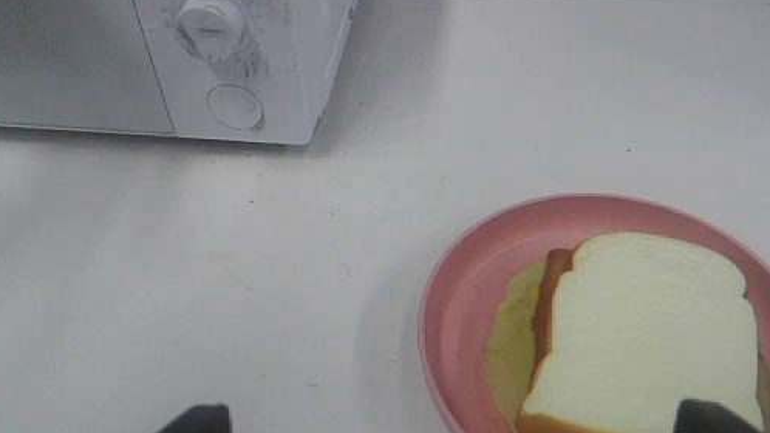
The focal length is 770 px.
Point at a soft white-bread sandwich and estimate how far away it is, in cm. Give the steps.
Pixel: (653, 325)
Edges: (546, 330), (757, 371)
Span in the image = sqrt((757 - 546)^2 + (371 - 330)^2) = 215 px
Physical span: about 10.2 cm
Distance from the camera = focal length * physical span / span in the image = 770 * 10.2 / 215 = 36.5 cm
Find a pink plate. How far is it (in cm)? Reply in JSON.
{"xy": [470, 279], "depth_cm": 45.6}
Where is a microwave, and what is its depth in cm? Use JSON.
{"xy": [150, 25], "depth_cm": 46.4}
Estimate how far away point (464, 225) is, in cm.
50.0
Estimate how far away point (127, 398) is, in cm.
41.1
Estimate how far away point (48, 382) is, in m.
0.417
